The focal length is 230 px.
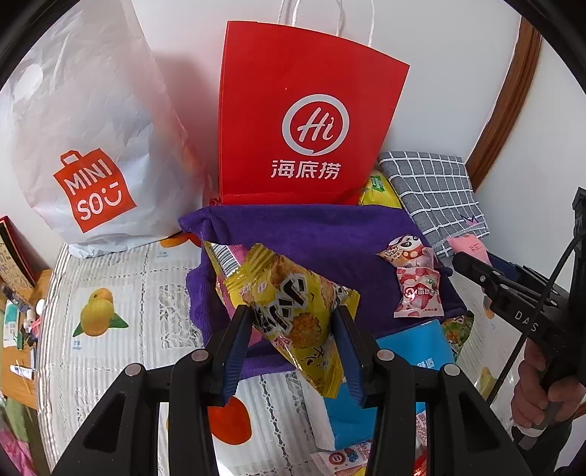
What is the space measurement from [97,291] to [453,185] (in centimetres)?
72.6

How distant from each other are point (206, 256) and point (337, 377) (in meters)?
0.187

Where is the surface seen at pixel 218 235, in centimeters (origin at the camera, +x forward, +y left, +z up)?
(28.5, 9.5, 0.4)

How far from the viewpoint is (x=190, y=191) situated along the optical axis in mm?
274

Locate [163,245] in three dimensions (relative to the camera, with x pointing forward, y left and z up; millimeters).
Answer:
(280, 176, -8)

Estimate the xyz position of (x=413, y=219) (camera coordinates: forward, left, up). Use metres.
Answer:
(0.363, -0.210, 0.036)

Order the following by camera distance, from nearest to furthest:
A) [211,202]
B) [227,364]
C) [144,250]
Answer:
[227,364] < [144,250] < [211,202]

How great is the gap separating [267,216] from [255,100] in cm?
15.9

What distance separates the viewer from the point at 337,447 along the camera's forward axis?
4.58 inches

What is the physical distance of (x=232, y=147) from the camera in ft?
0.817

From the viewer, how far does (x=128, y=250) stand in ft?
0.864

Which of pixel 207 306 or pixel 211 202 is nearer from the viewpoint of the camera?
pixel 207 306

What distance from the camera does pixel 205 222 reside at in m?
0.275

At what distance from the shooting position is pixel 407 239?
0.308m

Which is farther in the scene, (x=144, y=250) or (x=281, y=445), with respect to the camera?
(x=144, y=250)

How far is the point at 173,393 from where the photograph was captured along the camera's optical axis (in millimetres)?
51

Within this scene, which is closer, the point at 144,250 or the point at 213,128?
the point at 144,250

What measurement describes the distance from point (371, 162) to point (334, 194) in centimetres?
7.7

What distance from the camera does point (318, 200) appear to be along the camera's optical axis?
0.346 metres

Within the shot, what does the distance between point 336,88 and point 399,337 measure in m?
0.270

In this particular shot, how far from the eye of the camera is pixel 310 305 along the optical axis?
10.7cm

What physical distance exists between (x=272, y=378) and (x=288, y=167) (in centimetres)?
24.8

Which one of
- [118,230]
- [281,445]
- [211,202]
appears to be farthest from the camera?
[211,202]
